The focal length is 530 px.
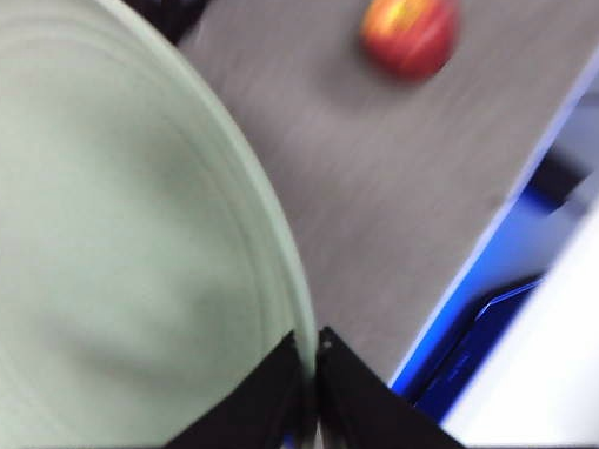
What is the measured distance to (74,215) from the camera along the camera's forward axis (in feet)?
0.548

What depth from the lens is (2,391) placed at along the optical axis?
0.199m

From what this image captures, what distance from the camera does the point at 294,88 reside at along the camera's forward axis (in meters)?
0.471

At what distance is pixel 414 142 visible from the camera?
436mm

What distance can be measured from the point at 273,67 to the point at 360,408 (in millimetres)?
430

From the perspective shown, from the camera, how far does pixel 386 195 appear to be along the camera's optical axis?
1.399 ft

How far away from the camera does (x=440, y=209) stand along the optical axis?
0.417m

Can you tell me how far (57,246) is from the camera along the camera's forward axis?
0.175 metres

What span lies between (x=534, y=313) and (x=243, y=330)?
0.305 metres

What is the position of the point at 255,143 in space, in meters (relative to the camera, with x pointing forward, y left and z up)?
(0.459, 0.037, 0.069)

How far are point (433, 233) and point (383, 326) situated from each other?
3.24 inches

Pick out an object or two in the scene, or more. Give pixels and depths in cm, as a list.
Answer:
- pale green plate (92, 226): 16.6 cm
- table (397, 191): 42.6 cm
- apple (411, 25): 41.8 cm

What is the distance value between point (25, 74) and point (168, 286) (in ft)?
0.233

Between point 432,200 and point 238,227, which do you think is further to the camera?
point 432,200

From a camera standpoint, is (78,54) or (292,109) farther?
(292,109)

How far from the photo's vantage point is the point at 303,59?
48.0 cm

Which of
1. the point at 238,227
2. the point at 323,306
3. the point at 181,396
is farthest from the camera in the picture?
the point at 323,306

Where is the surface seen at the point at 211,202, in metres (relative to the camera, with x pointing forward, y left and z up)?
(0.140, 0.023, 0.006)
